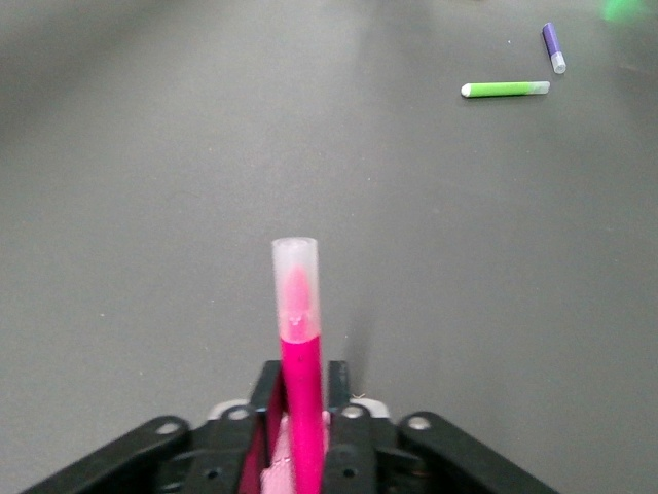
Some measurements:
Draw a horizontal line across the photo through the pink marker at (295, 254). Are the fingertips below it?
yes
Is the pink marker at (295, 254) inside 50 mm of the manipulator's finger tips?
no
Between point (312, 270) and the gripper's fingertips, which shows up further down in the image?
the gripper's fingertips
